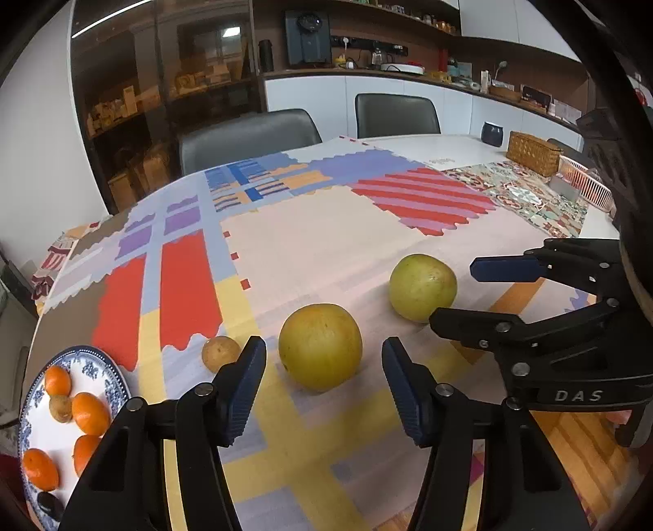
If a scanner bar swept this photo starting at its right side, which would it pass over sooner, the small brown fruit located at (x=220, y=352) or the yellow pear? the yellow pear
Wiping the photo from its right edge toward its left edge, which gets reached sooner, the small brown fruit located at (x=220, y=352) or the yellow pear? the yellow pear
